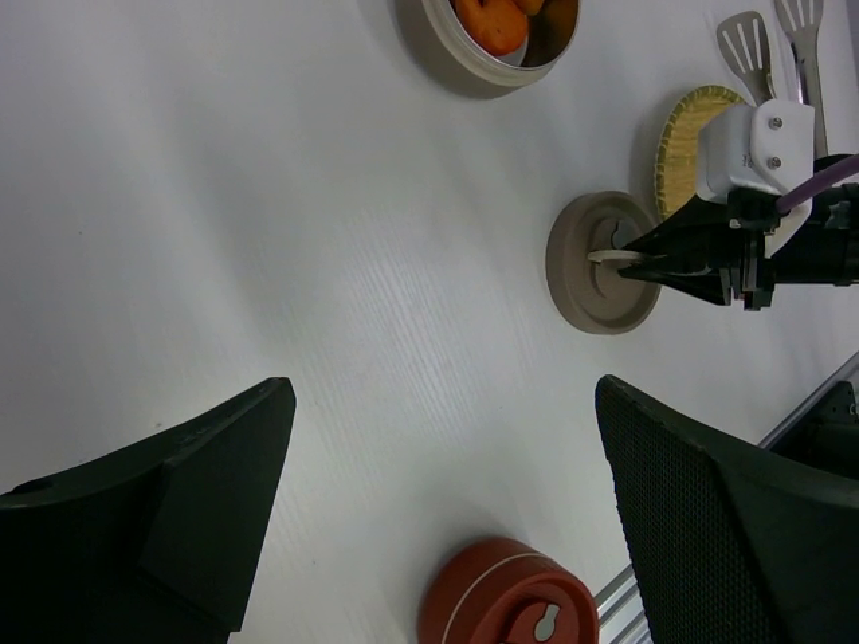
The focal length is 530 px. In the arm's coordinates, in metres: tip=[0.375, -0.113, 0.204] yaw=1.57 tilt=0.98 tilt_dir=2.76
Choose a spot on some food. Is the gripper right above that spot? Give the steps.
Food: pixel (499, 19)
Spot straight below the gripper: (293, 358)
Error right in the picture: about 0.126 m
Error up in the picture: about 0.220 m
Picture right, in the arm's axes = (cos(yaw), sin(yaw)) = (cos(1.57), sin(1.57)) = (0.001, 1.000)
Picture up, in the arm's axes = (-sin(yaw), cos(yaw)) = (-1.000, 0.001)
Move = error right * picture right + error up * picture up = 0.126 * (0.001, 1.000) + 0.220 * (-1.000, 0.001) = (-0.220, 0.126) m
New position = tip + move = (0.375, -0.113) + (-0.220, 0.126) = (0.155, 0.013) m
Length of the move = sqrt((-0.220)^2 + 0.126^2) = 0.254 m
Lined up (within 0.02 m)? 0.254 >= 0.02, so no
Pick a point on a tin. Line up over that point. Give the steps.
Tin: pixel (473, 66)
Spot straight below the gripper: (293, 358)
Error right in the picture: about 0.098 m
Error up in the picture: about 0.177 m
Picture right, in the arm's axes = (cos(yaw), sin(yaw)) = (cos(1.57), sin(1.57)) = (0.001, 1.000)
Picture up, in the arm's axes = (-sin(yaw), cos(yaw)) = (-1.000, 0.001)
Move = error right * picture right + error up * picture up = 0.098 * (0.001, 1.000) + 0.177 * (-1.000, 0.001) = (-0.177, 0.098) m
New position = tip + move = (0.375, -0.113) + (-0.177, 0.098) = (0.198, -0.015) m
Length of the move = sqrt((-0.177)^2 + 0.098^2) = 0.202 m
Lined up to begin with (within 0.02 m)? 0.202 >= 0.02, so no
